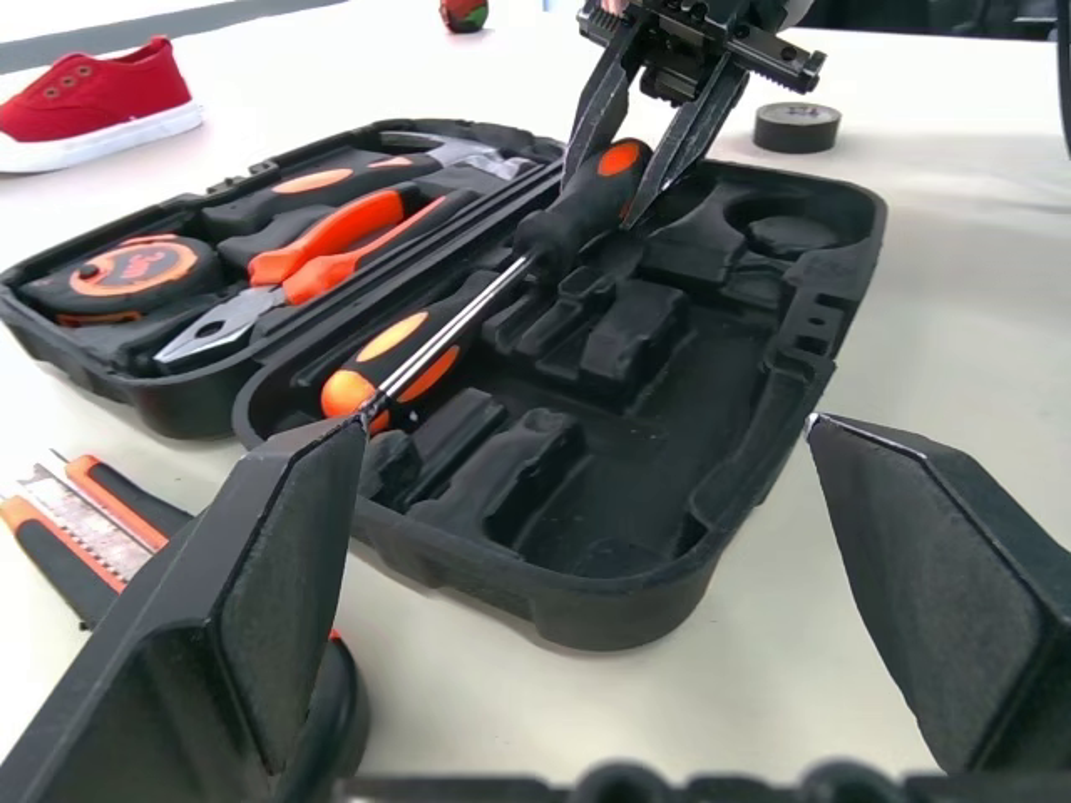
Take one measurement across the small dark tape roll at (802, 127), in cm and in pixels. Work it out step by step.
Physical span ≈ 5.0 cm
Endpoints: (753, 127), (837, 127)
Span in the image = 837 - 753 = 84 px
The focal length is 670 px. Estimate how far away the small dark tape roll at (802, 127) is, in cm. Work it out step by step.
Distance = focal length × physical span / span in the image = 670 × 5.0 / 84 = 39.9 cm
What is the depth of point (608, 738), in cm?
13.4
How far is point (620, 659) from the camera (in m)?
0.148
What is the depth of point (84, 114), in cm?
47.7
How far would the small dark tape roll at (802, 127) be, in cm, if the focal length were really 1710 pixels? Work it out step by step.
Distance = focal length × physical span / span in the image = 1710 × 5.0 / 84 = 101.8 cm
